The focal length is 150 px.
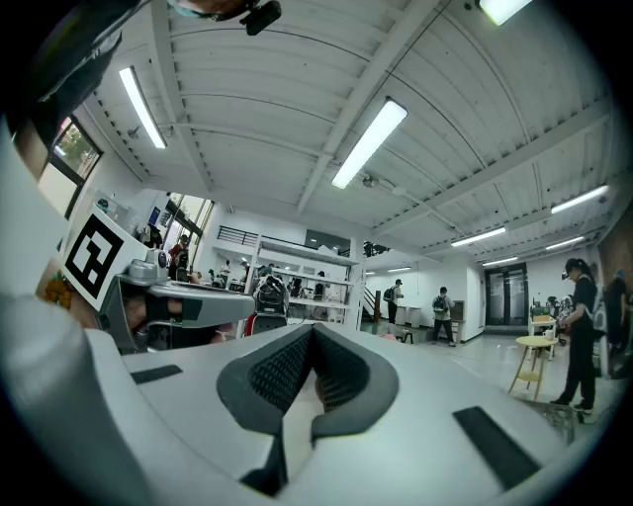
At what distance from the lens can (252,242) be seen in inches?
233.48

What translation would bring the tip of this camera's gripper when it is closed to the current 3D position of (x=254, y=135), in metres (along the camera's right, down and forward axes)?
(-0.753, -1.531, 1.444)

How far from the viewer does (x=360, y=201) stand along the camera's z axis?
264.6cm

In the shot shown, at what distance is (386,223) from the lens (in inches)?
125.22

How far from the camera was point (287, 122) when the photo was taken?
55.56 inches

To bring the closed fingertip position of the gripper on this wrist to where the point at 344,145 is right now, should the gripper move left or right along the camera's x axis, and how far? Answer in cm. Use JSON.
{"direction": "right", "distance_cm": 38.0}

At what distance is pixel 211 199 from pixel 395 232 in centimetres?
442.8

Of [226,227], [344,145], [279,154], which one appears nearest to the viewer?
[344,145]

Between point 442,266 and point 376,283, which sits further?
point 376,283

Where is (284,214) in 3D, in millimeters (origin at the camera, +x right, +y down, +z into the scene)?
(-639, -783, 3090)

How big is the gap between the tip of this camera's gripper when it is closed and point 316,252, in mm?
2420

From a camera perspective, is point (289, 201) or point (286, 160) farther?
point (289, 201)

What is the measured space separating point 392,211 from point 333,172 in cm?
150.6

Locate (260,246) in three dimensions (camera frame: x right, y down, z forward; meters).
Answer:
(-0.931, -0.091, 2.504)

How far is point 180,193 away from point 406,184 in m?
4.463

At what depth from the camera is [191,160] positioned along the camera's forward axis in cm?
178.0

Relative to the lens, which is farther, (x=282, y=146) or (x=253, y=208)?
(x=253, y=208)

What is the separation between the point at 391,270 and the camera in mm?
5817

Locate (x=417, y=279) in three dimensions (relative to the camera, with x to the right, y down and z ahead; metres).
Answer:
(3.830, 1.017, 4.864)

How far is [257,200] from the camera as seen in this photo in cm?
296.1

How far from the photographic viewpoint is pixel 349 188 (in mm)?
2364

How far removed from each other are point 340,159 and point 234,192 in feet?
7.475

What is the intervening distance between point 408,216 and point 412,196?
605 millimetres

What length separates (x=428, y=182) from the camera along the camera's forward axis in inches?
71.95

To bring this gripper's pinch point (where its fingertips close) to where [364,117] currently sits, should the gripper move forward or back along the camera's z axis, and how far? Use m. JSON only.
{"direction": "forward", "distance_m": 1.101}

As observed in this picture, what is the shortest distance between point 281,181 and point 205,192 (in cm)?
175.6

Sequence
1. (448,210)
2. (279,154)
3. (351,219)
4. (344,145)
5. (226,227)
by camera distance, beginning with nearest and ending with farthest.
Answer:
(344,145) < (279,154) < (448,210) < (351,219) < (226,227)
